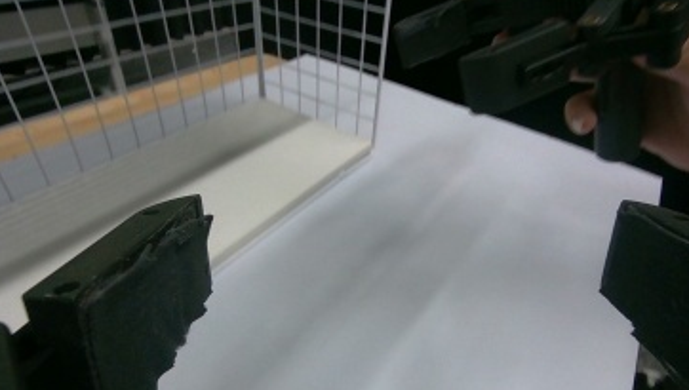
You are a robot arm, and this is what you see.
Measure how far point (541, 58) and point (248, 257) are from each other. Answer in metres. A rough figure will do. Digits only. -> 0.23
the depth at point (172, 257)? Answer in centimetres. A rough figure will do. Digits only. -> 8
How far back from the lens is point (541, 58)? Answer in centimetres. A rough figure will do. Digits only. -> 15
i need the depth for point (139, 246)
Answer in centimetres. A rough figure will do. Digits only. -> 7
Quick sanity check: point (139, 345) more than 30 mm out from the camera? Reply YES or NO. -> YES
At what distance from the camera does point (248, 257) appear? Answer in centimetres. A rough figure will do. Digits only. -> 31
